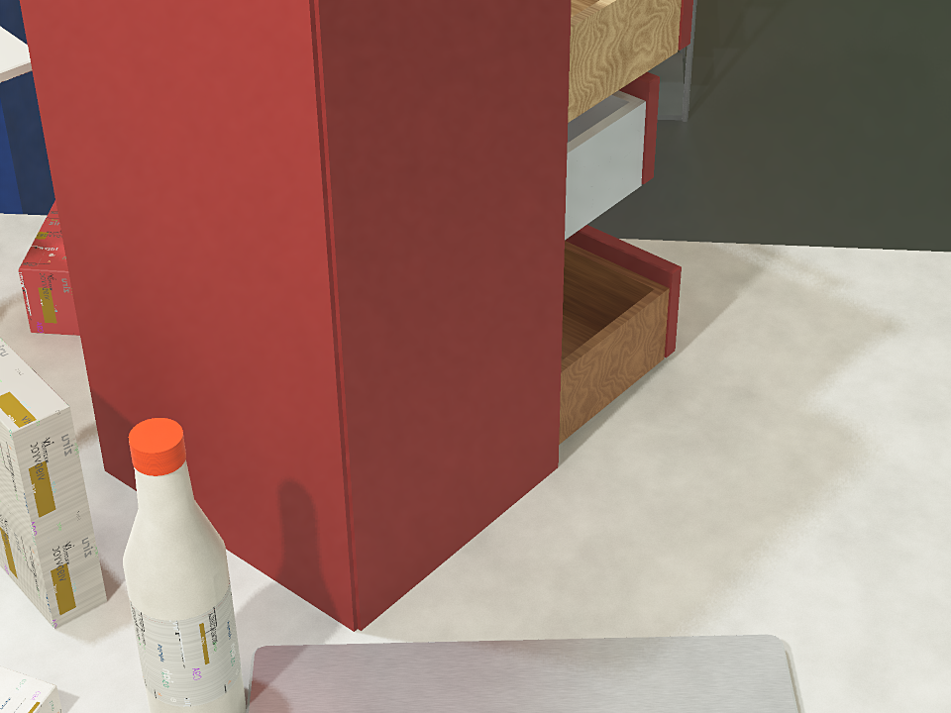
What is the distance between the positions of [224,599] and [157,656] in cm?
5.4

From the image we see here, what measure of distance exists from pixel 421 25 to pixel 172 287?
0.259m

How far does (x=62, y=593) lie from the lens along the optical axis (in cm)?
118.1

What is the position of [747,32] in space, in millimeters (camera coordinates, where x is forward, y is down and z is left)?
(3165, -573, -480)

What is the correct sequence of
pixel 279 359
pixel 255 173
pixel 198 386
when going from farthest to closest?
pixel 198 386, pixel 279 359, pixel 255 173

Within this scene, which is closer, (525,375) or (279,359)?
(279,359)

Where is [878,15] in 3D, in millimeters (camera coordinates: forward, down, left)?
(3211, -611, -721)

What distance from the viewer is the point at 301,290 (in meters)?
1.035

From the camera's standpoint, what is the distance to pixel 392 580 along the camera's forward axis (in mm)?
1195

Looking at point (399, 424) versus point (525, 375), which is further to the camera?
point (525, 375)

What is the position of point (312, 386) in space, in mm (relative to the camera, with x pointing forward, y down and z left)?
(1077, 18, 98)

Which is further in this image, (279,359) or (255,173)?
(279,359)

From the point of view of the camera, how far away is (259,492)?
118.2cm

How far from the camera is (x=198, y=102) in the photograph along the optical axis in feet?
3.318

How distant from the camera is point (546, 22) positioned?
107.2cm

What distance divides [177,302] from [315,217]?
17.8 cm

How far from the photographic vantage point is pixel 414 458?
1154 millimetres

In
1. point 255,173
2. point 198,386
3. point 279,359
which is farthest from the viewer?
point 198,386

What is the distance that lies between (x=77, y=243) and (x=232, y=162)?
206mm

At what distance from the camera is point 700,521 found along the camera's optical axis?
127.0 centimetres

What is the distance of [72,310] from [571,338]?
1.305 ft

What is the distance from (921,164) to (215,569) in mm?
2016

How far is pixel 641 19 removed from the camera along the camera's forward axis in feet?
3.860
